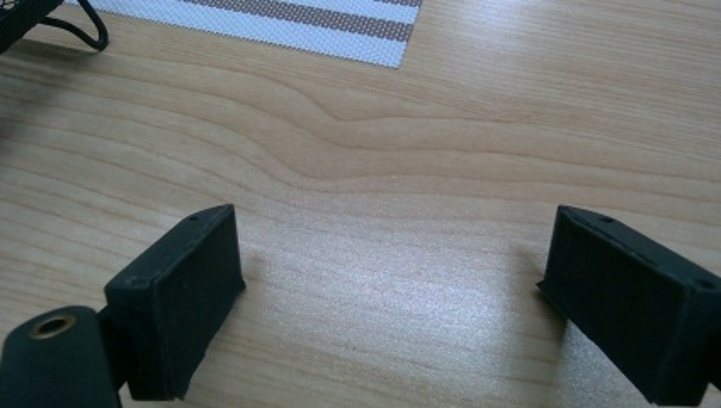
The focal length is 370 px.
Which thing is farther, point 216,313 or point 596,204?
point 596,204

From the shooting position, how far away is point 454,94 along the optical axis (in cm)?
13.2

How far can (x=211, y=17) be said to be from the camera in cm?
15.2

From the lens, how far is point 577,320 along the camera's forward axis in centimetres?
7.8

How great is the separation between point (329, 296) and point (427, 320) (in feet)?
0.087

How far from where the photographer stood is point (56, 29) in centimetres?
15.0

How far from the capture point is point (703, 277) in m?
0.058

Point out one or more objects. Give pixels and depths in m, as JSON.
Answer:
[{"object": "placemat", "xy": [340, 33], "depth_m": 0.147}, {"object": "basket", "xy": [77, 29], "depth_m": 0.138}]

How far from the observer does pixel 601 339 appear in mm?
72

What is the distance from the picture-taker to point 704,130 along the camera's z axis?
124mm

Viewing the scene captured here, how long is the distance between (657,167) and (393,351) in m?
0.103

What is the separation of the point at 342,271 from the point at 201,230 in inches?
1.61

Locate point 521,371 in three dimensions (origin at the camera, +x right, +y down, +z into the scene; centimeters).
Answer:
(4.0, 4.1, 9.0)

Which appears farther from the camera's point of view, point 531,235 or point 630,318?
point 531,235

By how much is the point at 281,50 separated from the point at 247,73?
1.7 centimetres

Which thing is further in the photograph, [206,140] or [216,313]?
[206,140]

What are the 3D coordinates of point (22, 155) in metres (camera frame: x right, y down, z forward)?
(-0.111, -0.016, 0.120)

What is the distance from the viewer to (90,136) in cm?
12.4
